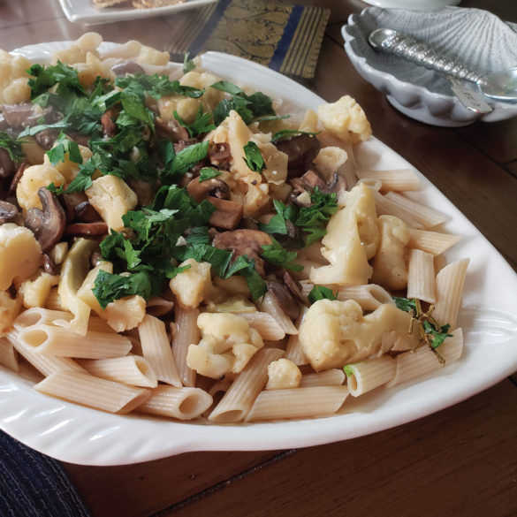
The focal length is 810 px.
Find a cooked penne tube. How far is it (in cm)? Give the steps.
Position in the image: (93, 391)
Opposite edges: (38, 383), (145, 400)
Apparent size = √((145 − 38)² + (400 − 383)²) = 108 px
Actual size ≈ 4.8 cm
Distance = focal length × actual size ÷ apparent size = 810 × 4.8 ÷ 108 = 36.0 cm
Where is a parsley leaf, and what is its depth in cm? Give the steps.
Position in the image: (254, 157)
Opposite edges: (247, 142), (260, 171)
Apparent size = √((260 − 247)² + (171 − 142)²) = 32 px
Actual size ≈ 1.7 cm
Distance = focal length × actual size ÷ apparent size = 810 × 1.7 ÷ 32 = 43.0 cm
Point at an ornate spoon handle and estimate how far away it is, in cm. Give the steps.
Position in the image: (418, 54)
Opposite edges: (370, 34), (480, 79)
Apparent size = √((480 − 370)² + (79 − 34)²) = 119 px
Actual size ≈ 8.9 cm
Distance = focal length × actual size ÷ apparent size = 810 × 8.9 ÷ 119 = 60.6 cm
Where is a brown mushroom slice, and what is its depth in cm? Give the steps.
Position in the image: (47, 220)
Opposite edges: (44, 186), (47, 250)
Apparent size = √((47 − 44)² + (250 − 186)²) = 64 px
Actual size ≈ 3.1 cm
Distance = focal length × actual size ÷ apparent size = 810 × 3.1 ÷ 64 = 39.2 cm
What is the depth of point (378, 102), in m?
0.615
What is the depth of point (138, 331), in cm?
39.4
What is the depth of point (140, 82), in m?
0.481
